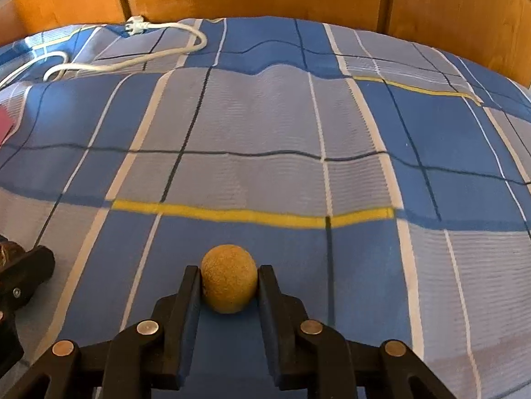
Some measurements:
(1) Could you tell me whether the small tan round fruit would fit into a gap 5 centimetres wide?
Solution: yes
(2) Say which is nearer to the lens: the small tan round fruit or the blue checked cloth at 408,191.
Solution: the small tan round fruit
